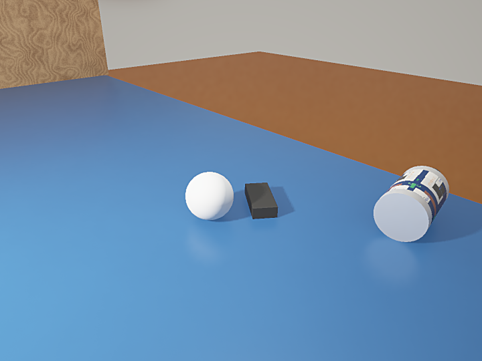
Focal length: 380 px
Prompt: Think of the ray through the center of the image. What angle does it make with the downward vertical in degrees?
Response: 64 deg

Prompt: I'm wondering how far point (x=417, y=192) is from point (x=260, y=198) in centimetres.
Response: 21 cm

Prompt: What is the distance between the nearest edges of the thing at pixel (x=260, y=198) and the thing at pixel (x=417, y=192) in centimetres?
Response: 13 cm

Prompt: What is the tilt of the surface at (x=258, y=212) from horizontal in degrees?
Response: 90 deg

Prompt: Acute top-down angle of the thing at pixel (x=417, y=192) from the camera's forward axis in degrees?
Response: 38 deg

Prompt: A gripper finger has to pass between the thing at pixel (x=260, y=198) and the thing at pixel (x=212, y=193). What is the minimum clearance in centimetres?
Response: 3 cm

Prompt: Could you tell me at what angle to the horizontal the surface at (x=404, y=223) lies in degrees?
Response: 90 deg

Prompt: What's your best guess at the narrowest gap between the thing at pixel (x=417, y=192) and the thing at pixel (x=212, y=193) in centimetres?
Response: 19 cm

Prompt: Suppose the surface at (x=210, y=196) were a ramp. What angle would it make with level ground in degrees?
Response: 63 deg

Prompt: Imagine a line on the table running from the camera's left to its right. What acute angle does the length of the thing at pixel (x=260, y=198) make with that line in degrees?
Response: 82 deg

